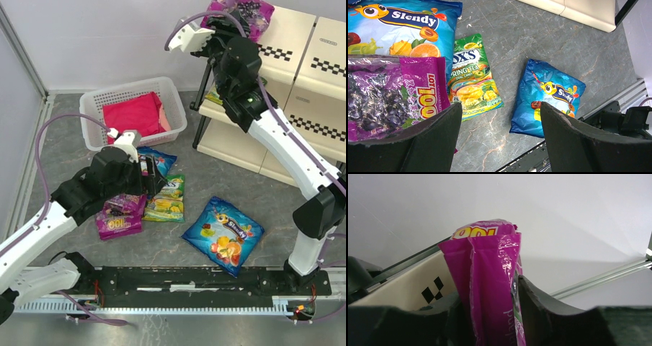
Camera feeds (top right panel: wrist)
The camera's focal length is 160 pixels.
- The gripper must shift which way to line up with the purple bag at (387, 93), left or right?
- Left
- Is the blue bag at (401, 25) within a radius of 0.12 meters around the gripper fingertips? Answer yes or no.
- No
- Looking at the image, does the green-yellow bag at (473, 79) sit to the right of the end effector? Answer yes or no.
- No
